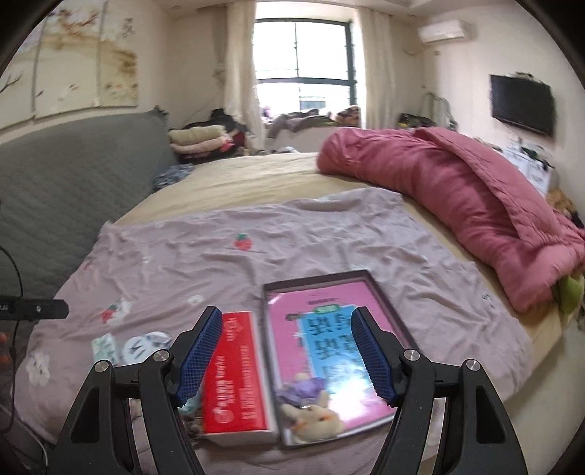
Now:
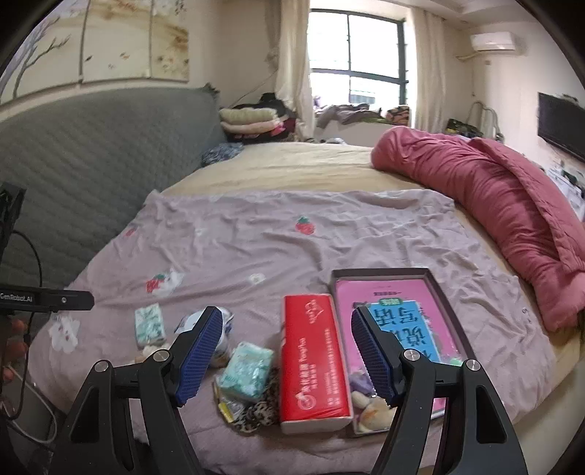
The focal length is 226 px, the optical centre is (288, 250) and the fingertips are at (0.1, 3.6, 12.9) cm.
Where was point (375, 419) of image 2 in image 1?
[306, 431]
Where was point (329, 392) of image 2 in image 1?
[244, 407]
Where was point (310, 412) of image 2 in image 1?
[227, 426]
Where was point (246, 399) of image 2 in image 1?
[183, 415]
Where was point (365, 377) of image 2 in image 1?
[293, 389]
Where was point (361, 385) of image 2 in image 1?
[289, 397]
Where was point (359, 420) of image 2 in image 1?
[293, 432]
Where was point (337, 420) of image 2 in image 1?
[255, 433]
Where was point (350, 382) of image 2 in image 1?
[278, 395]
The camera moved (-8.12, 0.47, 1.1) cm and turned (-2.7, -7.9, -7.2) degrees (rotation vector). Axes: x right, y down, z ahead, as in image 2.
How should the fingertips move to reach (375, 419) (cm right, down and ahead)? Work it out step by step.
In image 1: (306, 431)
Lens distortion: too large to triangulate
Estimated depth ≈ 20.0 cm
Right of the camera ≈ 10.4 cm
Down from the camera ≈ 20.4 cm
Offset = (right, down, depth) - fingertips = (10.4, 20.4, 20.0) - (0.1, 3.6, 12.9) = (10.3, 16.8, 7.1) cm
Between the fingers? no
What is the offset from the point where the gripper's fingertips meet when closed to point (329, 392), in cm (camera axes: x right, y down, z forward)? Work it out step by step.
In image 1: (244, 407)
Lens distortion: too large to triangulate
Estimated depth ≈ 19.8 cm
Right of the camera ≈ 4.2 cm
Down from the camera ≈ 14.8 cm
Offset = (right, down, depth) - fingertips = (4.2, 14.8, 19.8) - (0.1, 3.6, 12.9) = (4.1, 11.2, 6.9) cm
Between the fingers? no
